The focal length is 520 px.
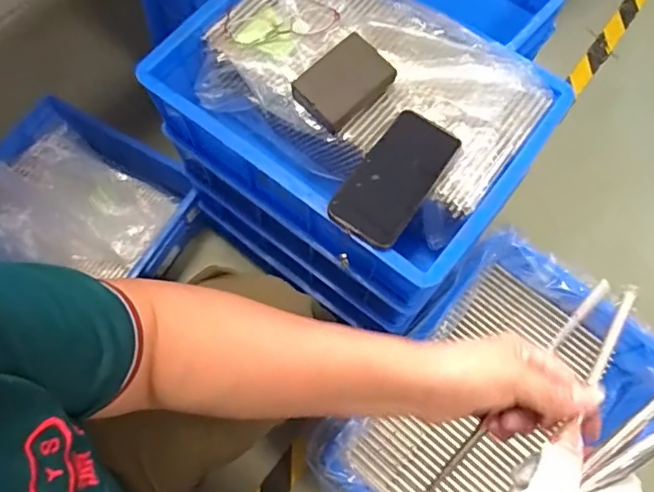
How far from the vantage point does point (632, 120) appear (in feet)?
3.43

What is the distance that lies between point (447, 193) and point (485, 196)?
39 mm

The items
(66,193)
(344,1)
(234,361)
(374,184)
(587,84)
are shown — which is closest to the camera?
(234,361)

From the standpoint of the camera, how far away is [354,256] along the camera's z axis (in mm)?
594

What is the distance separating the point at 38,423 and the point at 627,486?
34.2cm

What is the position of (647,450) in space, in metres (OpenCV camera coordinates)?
(0.200, 0.127, 0.324)

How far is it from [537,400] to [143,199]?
27.20 inches

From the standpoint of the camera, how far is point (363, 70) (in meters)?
0.58

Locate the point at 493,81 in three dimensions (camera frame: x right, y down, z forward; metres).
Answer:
(0.188, -0.185, 0.584)

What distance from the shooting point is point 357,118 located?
58.5 centimetres

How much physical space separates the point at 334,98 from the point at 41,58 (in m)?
0.89

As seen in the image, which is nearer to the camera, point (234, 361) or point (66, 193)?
point (234, 361)

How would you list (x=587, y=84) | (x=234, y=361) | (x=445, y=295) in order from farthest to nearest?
(x=587, y=84) > (x=445, y=295) > (x=234, y=361)

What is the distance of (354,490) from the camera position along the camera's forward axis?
0.61 meters

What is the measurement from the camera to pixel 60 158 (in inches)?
32.70

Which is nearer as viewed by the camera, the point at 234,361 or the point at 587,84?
the point at 234,361

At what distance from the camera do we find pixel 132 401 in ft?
1.19

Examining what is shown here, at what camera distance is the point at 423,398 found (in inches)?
14.02

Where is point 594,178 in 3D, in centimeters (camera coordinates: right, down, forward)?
(52.3, -13.1, 101.4)

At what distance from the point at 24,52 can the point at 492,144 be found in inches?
41.31

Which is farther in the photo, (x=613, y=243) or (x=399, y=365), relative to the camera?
(x=613, y=243)

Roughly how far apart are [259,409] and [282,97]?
0.37m

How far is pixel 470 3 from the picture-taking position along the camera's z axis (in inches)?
34.38
